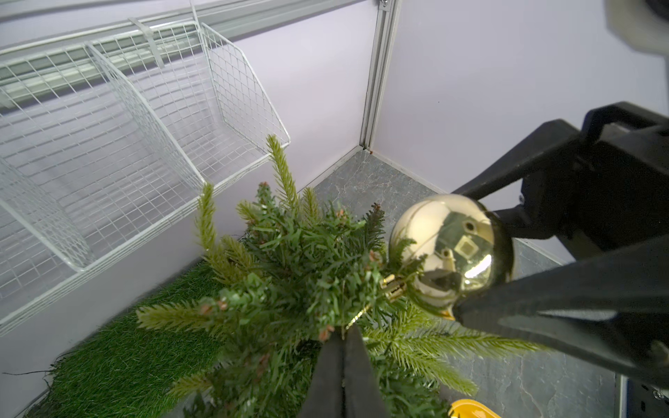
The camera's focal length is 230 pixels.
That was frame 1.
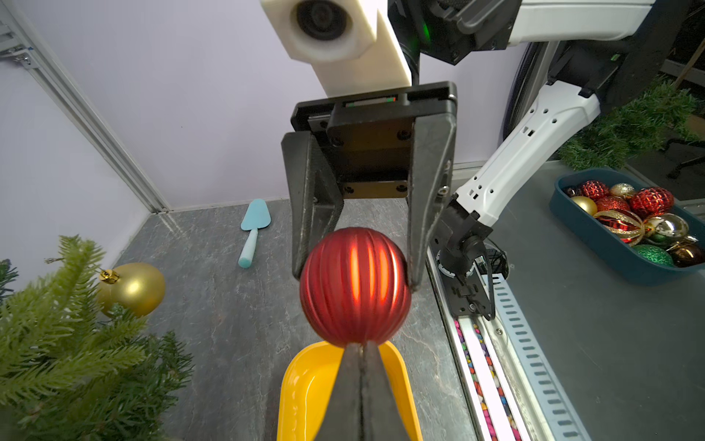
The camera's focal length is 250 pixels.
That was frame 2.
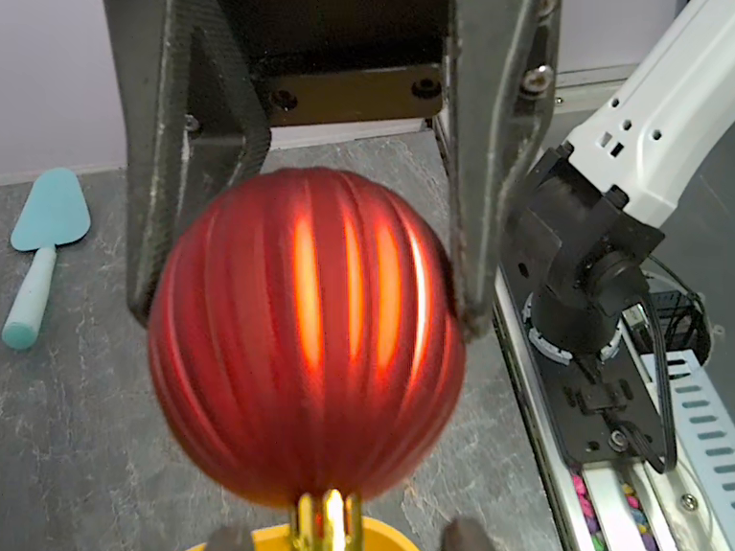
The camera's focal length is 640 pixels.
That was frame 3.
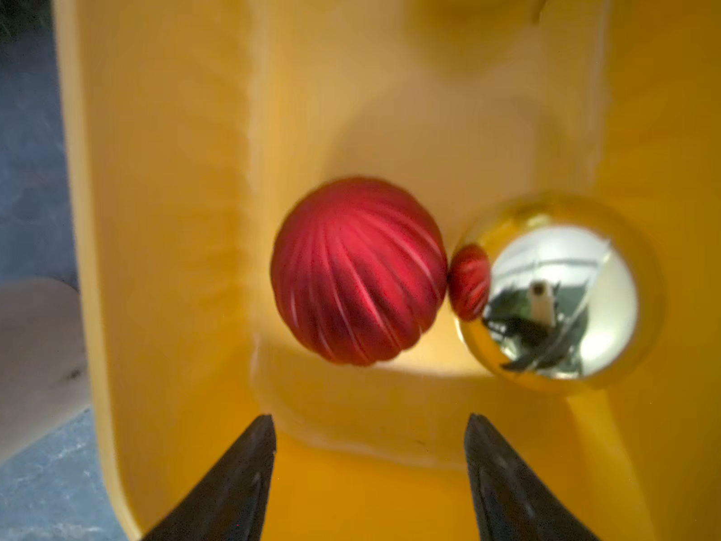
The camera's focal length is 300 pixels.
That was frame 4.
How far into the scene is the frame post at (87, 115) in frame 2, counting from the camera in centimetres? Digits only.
54.8
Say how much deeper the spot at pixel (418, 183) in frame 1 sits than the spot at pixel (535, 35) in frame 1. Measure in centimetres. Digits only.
27.2
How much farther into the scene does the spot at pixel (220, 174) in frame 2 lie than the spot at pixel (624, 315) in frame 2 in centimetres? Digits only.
27.2
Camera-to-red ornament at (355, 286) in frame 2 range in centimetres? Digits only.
9.5
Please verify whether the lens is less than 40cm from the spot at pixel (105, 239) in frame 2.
No
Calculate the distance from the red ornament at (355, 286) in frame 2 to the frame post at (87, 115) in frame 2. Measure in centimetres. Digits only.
78.5
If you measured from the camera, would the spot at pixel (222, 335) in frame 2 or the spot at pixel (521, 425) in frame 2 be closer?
spot at pixel (521, 425) in frame 2
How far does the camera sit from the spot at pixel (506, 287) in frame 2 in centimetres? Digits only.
45.8
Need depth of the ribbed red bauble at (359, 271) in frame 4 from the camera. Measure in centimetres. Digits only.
8.4
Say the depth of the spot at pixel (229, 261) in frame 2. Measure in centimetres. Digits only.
55.4
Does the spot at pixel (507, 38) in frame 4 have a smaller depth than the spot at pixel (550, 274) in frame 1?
No
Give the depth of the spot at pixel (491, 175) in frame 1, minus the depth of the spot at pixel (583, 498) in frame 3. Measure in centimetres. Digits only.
-33.1
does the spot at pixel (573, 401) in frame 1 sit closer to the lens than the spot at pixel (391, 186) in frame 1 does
Yes
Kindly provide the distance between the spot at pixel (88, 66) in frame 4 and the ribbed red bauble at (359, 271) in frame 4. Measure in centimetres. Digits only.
8.3
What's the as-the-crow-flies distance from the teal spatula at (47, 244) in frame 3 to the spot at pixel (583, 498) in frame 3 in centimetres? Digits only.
48.3
